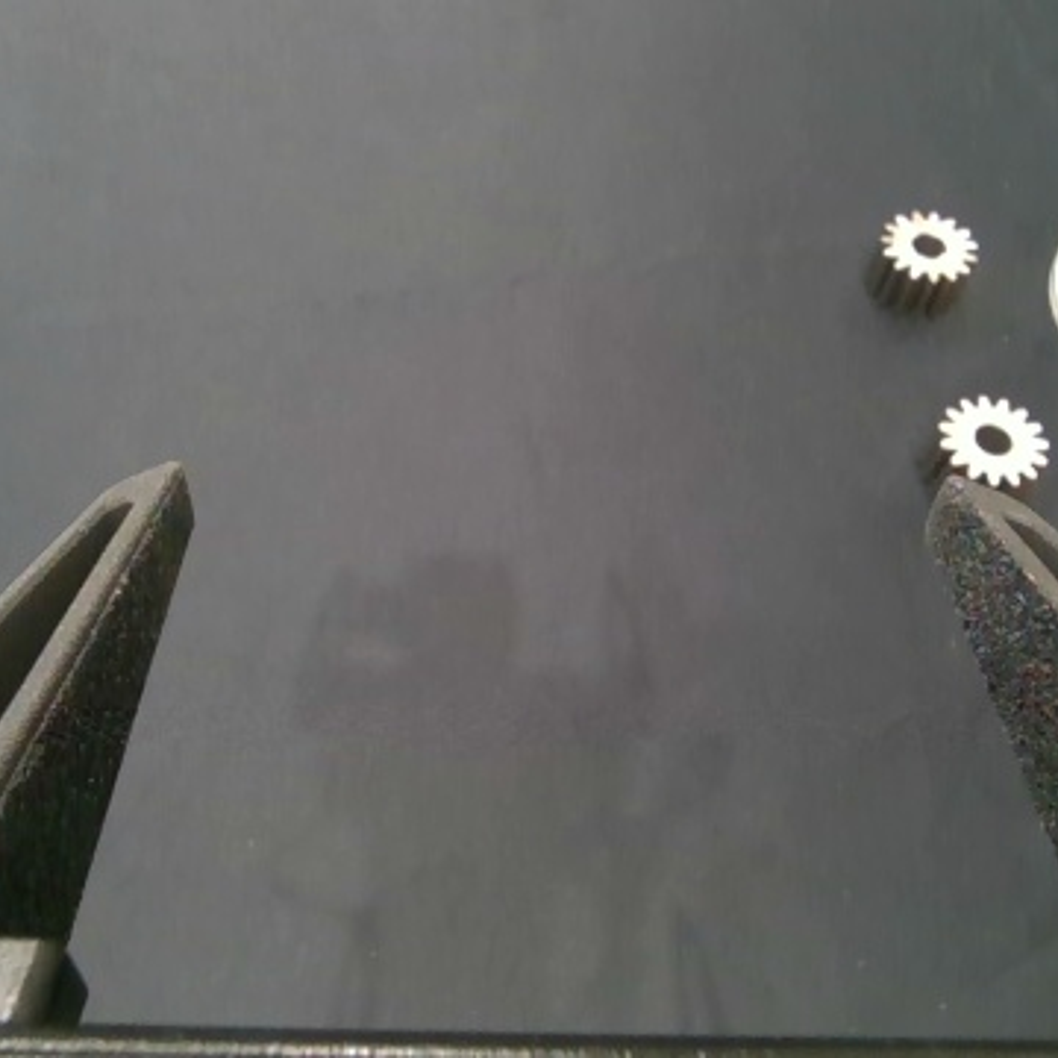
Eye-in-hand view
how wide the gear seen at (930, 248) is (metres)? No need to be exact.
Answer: Roughly 0.04 metres
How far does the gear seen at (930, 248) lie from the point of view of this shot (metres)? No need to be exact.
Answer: Roughly 0.43 metres
